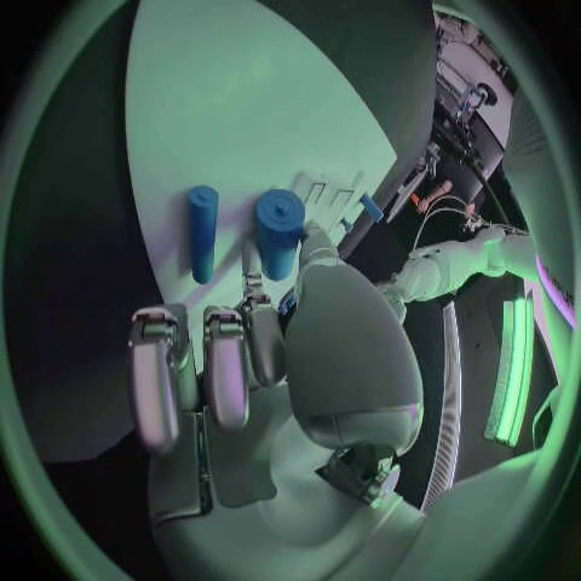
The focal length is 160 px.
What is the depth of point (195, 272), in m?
0.092
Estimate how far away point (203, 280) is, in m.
0.098
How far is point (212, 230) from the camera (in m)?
0.076
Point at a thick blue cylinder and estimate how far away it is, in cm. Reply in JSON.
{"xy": [279, 212], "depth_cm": 10.7}
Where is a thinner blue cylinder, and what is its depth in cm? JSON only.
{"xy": [202, 200], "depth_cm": 6.5}
